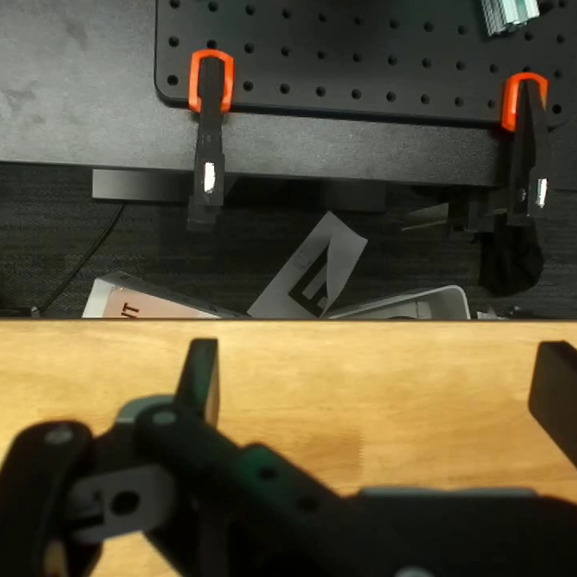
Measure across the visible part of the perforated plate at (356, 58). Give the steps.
Actual size ≈ 35.9 cm
Edges: (155, 62), (573, 62)
Apparent size = 573 - 155 = 418 px
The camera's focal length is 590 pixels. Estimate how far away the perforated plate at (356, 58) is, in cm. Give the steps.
Depth = focal length · actual size / apparent size = 590 · 35.9 / 418 = 50.7 cm
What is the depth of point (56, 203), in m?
1.220
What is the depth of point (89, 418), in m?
0.482
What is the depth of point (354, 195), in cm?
115.2
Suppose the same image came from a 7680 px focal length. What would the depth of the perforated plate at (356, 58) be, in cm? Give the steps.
Depth = focal length · actual size / apparent size = 7680 · 35.9 / 418 = 659.6 cm
